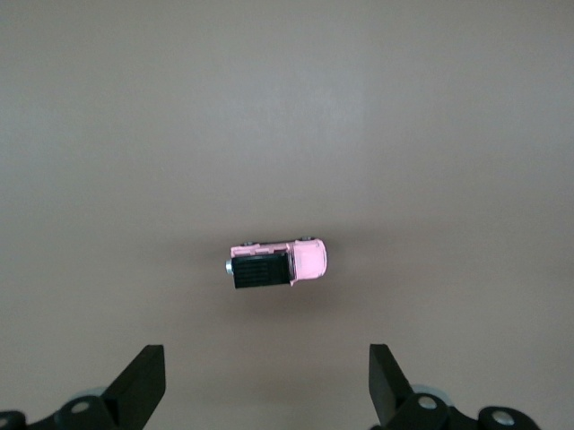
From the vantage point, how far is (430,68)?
0.447m

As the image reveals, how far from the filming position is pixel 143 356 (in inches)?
5.42

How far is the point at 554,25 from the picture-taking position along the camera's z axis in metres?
0.439

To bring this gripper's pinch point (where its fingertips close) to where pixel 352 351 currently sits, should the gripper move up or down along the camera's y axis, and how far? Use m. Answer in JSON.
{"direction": "down", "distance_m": 0.131}

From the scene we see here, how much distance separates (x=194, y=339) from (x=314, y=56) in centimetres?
42.5

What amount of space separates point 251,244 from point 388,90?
27.3 cm

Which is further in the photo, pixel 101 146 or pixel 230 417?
pixel 230 417

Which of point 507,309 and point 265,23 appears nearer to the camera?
point 265,23

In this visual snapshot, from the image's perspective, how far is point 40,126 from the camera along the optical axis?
45.9cm

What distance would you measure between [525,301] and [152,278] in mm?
532

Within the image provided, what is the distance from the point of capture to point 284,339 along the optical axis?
503mm

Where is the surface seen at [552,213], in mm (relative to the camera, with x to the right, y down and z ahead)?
(363, -7, 475)

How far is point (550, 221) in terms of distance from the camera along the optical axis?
0.476 meters

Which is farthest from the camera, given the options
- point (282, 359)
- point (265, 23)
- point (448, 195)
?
point (282, 359)

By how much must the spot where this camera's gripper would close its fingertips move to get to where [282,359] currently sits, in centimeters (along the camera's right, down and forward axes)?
(-0.1, 14.4, 34.3)

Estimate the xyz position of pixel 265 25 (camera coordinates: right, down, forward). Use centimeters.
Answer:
(-3.0, -24.6, 44.0)

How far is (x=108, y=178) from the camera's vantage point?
0.469m

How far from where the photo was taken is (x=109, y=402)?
112 millimetres

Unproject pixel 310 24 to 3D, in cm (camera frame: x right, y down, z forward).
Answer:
(2.7, -24.7, 43.9)

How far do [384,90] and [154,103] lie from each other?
0.301m

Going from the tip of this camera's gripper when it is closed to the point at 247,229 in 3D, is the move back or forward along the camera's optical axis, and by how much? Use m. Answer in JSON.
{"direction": "forward", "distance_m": 0.315}

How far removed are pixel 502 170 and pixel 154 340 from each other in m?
0.543

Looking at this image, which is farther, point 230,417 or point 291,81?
point 230,417

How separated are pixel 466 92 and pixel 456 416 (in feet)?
1.486

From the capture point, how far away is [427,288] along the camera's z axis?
1.610 feet

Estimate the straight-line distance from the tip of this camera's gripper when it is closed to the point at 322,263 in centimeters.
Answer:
30.2

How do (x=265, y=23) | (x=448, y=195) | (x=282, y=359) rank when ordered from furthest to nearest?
(x=282, y=359)
(x=448, y=195)
(x=265, y=23)
